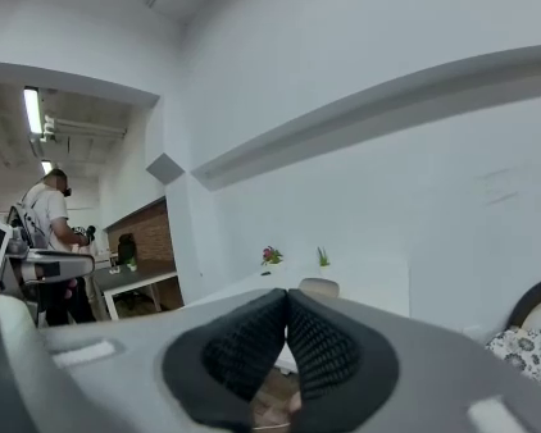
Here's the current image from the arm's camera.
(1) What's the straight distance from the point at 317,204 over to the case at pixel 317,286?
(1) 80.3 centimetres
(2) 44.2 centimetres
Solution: (2)
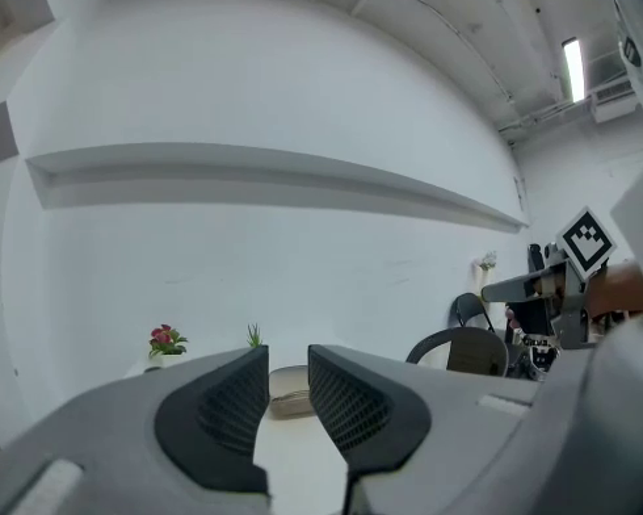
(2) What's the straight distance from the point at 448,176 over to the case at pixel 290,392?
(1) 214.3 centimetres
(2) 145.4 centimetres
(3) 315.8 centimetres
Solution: (2)
